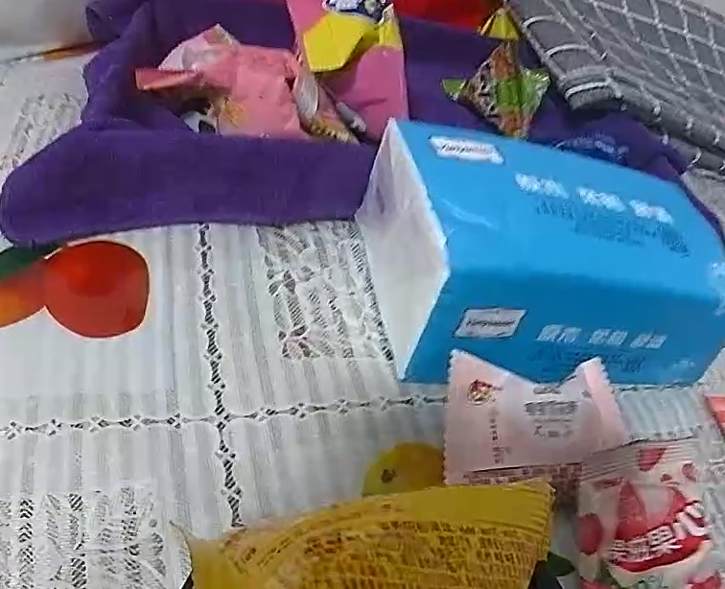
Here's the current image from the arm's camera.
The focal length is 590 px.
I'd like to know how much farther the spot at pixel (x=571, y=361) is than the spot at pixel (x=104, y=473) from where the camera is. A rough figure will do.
59 millimeters.
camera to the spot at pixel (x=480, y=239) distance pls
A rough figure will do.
181 millimeters.
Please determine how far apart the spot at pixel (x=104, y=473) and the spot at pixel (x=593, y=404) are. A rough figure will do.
162 millimeters.
